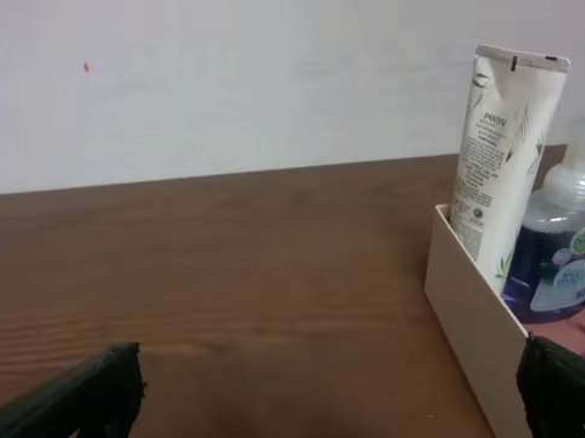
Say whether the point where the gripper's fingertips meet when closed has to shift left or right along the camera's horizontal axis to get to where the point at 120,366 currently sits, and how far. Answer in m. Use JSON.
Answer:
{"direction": "left", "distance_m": 0.045}

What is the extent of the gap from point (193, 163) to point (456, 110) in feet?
1.350

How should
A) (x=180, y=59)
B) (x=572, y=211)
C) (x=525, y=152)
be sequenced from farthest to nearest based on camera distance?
1. (x=180, y=59)
2. (x=572, y=211)
3. (x=525, y=152)

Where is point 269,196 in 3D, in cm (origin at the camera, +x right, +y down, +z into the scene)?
(-3.0, -3.1, 54.6)

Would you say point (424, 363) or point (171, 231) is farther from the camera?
point (171, 231)

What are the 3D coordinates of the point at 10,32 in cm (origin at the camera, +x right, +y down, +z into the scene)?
(-34.3, -22.8, 50.5)

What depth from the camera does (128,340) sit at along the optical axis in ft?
1.111

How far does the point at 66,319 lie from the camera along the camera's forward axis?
365 mm

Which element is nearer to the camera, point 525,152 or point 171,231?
point 525,152

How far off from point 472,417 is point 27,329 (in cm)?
36.7

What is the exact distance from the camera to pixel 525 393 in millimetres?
83

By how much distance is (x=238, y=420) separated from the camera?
267mm

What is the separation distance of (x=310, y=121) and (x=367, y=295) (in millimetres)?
315

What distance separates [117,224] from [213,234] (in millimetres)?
131

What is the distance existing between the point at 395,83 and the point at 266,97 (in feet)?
0.619

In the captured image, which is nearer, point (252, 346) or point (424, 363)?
point (424, 363)

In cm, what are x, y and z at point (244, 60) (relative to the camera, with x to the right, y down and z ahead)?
(-6.4, -21.4, 53.8)

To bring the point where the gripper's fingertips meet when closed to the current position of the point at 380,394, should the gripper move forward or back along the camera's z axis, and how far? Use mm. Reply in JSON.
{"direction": "forward", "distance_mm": 178}

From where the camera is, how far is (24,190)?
2.006ft

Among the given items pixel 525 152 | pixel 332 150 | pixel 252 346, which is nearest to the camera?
pixel 525 152

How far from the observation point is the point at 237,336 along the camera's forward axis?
1.090 feet

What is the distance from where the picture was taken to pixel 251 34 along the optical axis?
1.712 feet

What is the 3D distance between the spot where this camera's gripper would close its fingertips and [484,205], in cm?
20.7

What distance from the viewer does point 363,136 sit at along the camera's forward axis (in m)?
0.608

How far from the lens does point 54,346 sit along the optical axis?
339 mm

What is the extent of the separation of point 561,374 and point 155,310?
348 millimetres

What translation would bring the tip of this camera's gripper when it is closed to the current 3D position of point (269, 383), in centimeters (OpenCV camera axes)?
(-2.2, 8.6, 19.5)
